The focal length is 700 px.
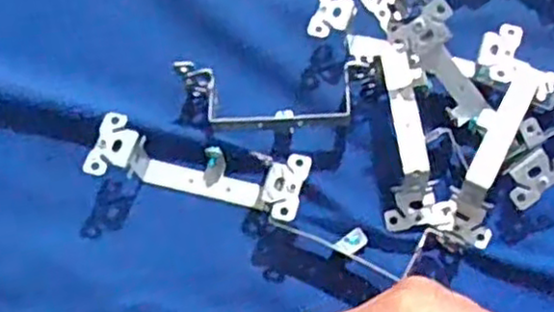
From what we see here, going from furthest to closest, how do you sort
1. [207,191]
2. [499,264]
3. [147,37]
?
1. [147,37]
2. [207,191]
3. [499,264]

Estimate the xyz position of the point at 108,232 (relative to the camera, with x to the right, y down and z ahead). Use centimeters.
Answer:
(-8.4, 3.9, 36.8)

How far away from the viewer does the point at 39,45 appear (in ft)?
1.380

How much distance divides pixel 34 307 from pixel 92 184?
0.217 feet

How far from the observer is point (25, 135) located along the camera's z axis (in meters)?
0.397

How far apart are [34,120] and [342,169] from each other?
17.0 cm

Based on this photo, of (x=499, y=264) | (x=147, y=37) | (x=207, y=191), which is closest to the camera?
(x=499, y=264)

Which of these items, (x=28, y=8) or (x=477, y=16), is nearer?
(x=477, y=16)

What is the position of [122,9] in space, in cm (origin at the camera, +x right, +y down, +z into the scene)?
(-8.8, -8.5, 42.3)

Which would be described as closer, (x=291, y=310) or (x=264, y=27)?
(x=291, y=310)

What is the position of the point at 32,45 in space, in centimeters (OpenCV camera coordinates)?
(-13.7, -6.2, 42.1)

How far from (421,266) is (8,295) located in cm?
20.3

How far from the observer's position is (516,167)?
0.329 metres

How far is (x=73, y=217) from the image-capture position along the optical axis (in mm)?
374

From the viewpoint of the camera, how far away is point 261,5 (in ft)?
1.335

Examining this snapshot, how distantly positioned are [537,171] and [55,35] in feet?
0.913

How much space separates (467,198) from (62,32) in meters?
0.249

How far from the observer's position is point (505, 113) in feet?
1.094

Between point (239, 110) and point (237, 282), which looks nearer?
point (237, 282)

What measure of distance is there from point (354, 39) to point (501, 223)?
5.09 inches

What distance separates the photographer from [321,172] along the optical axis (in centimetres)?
36.1

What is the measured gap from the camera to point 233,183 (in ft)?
1.208

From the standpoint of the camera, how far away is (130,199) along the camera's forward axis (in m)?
0.373
